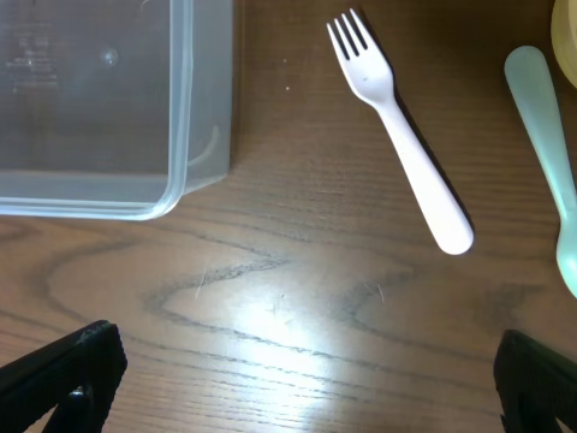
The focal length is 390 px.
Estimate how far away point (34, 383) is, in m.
0.067
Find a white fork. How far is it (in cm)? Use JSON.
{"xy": [367, 67], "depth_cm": 23.6}
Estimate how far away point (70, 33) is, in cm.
26.2
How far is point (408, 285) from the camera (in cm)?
25.6
